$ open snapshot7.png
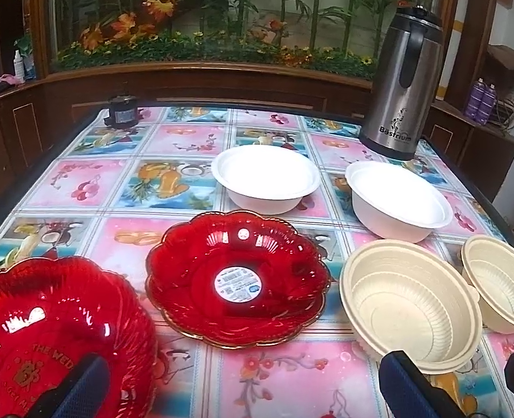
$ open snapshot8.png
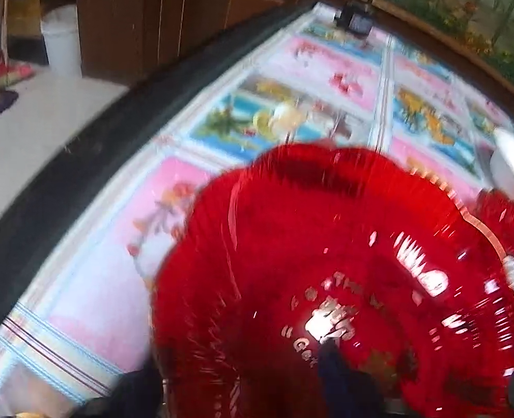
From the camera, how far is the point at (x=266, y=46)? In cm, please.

35.3

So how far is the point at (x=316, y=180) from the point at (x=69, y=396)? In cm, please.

16.9

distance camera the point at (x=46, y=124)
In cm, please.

122.6

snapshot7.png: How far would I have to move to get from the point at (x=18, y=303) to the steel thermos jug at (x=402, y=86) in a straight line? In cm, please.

63.1

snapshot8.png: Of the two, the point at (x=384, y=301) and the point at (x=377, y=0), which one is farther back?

point at (x=377, y=0)

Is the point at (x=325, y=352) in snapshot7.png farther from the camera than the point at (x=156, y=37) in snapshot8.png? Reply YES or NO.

NO

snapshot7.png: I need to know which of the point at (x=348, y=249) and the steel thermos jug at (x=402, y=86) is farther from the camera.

steel thermos jug at (x=402, y=86)

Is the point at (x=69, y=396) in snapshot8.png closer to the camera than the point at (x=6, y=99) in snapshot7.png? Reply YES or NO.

YES

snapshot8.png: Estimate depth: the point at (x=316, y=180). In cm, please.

18.0

